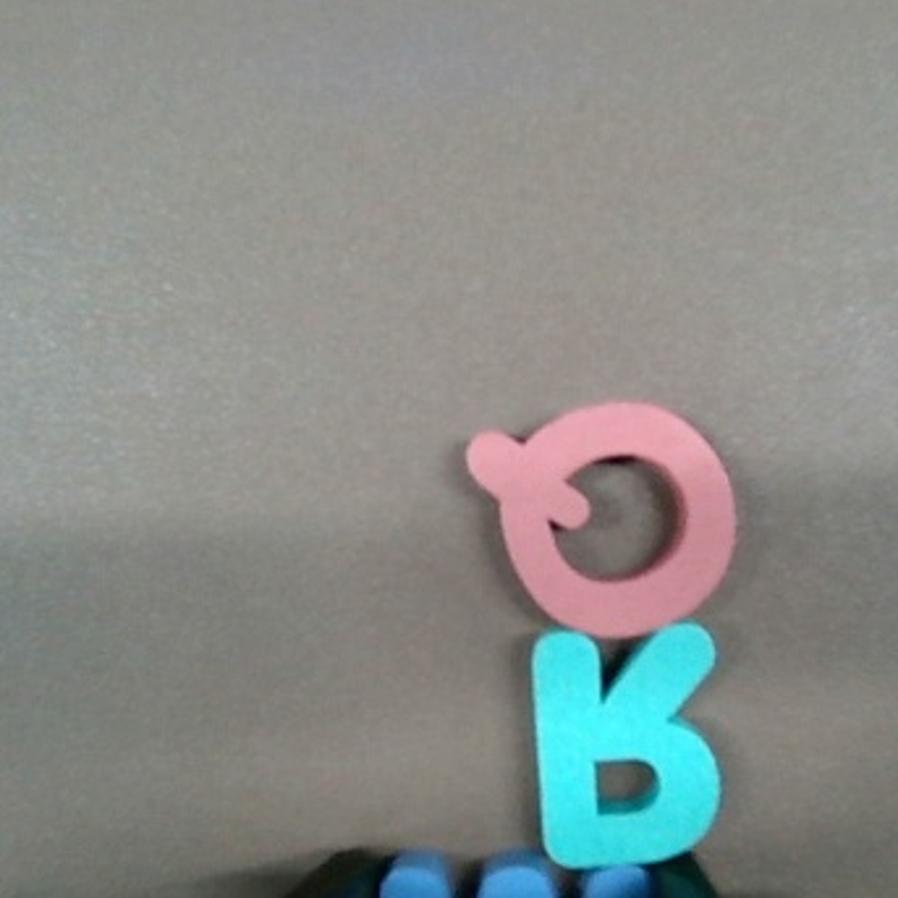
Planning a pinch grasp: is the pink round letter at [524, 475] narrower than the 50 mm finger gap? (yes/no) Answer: Yes.
